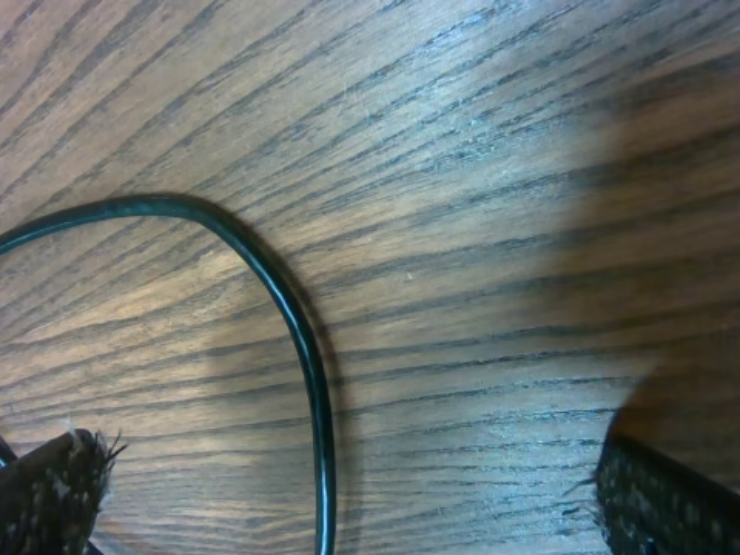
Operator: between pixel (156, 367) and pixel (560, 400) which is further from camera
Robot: Pixel (156, 367).
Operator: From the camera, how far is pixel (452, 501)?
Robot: Approximately 11.6 cm.
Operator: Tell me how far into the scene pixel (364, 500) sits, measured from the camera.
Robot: Approximately 12.6 cm.
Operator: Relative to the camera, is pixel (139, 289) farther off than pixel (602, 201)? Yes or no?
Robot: Yes.
